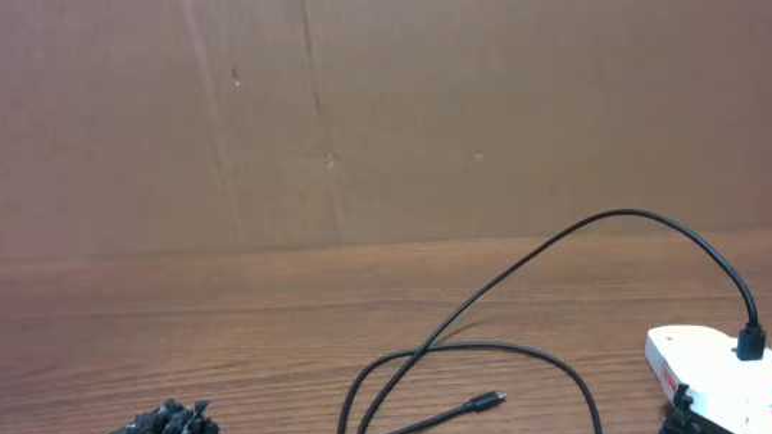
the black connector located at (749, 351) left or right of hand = Right.
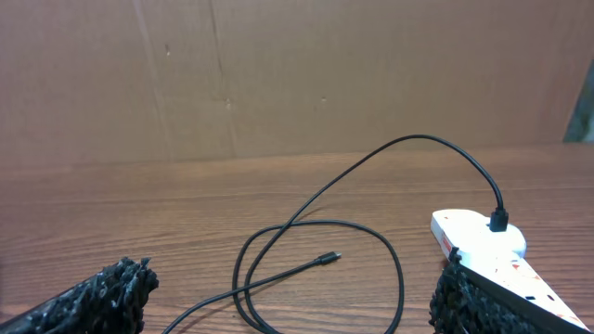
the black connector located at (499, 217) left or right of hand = Right.
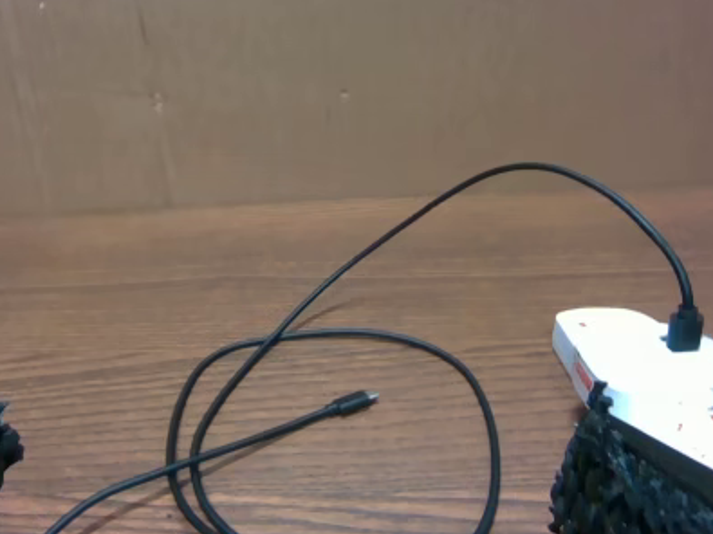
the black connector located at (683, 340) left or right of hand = Right.
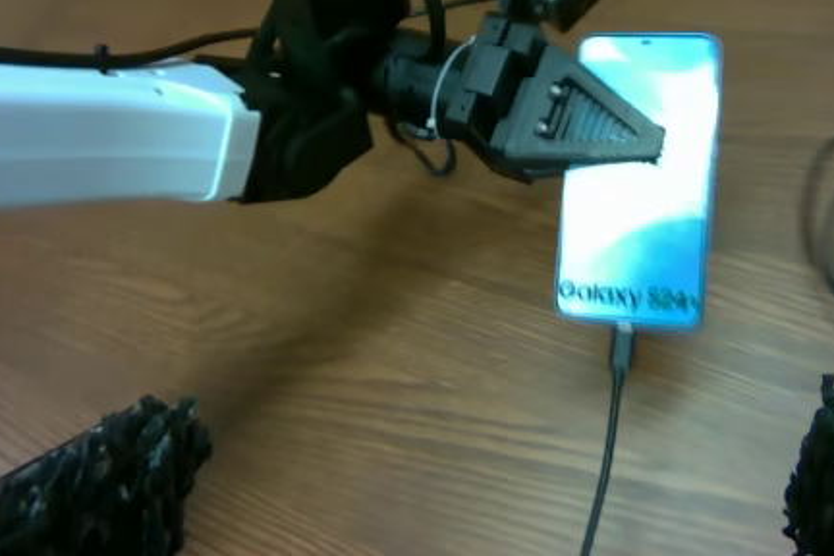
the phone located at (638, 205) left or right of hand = Right.
